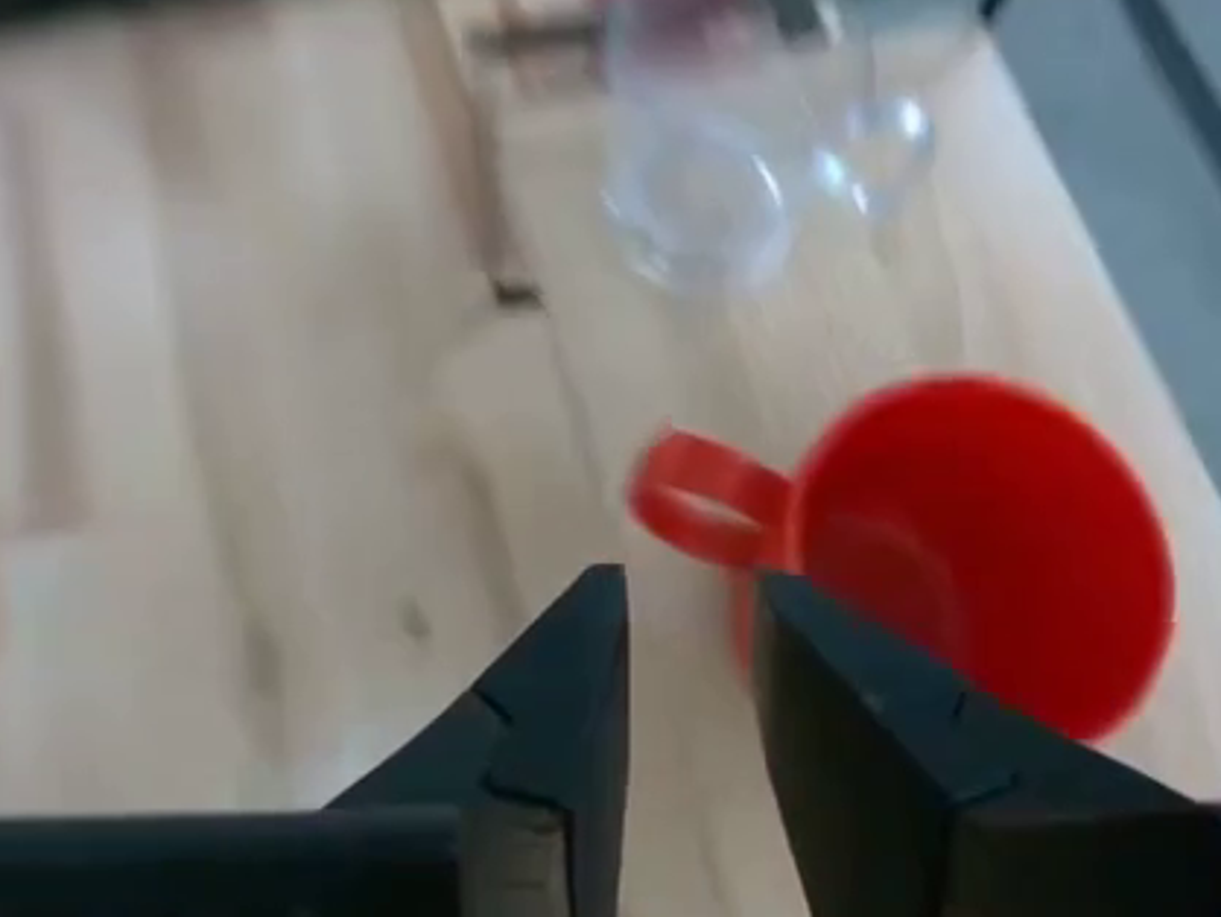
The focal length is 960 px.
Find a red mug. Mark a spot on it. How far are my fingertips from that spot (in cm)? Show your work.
Where the fingertips would meet: pixel (714, 607), depth: about 10.9 cm
Red mug: pixel (965, 518), depth: about 25.9 cm
Ahead = object depth - fingertip depth = 25.9 - 10.9 = 15.0 cm
Right of the fingertips: about 8.3 cm
Down from the fingertips: about 0.2 cm
Total distance = sqrt(ahead^2 + right^2 + down^2) = sqrt(15.0^2 + 8.3^2 + 0.2^2) = 17.1 cm
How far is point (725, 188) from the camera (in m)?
0.34
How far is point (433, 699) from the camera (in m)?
0.41
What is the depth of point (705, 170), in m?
0.34
